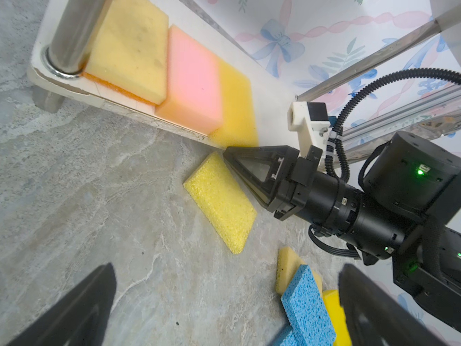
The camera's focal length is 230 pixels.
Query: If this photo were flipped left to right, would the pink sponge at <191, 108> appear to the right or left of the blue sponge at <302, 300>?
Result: right
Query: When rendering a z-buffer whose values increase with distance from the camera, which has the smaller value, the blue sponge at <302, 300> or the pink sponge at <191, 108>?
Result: the pink sponge
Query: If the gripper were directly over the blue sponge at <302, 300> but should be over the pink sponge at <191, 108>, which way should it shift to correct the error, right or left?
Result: left
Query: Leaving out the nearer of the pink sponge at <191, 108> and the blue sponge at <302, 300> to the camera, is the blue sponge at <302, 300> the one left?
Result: yes
